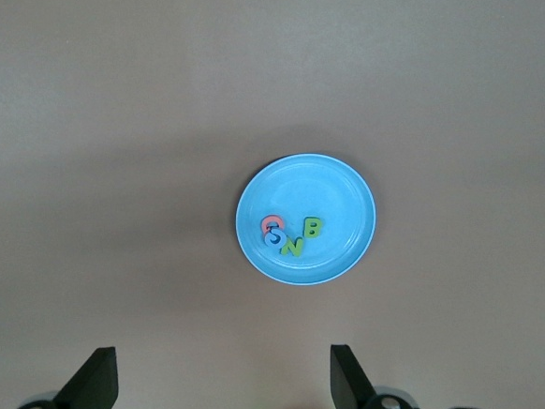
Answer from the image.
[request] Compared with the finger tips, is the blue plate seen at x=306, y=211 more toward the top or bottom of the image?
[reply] top
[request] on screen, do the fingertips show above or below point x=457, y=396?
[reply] above
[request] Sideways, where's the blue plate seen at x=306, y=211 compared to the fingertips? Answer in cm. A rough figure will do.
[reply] right by 10cm
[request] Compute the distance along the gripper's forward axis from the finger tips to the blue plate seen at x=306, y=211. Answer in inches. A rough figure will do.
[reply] 15in
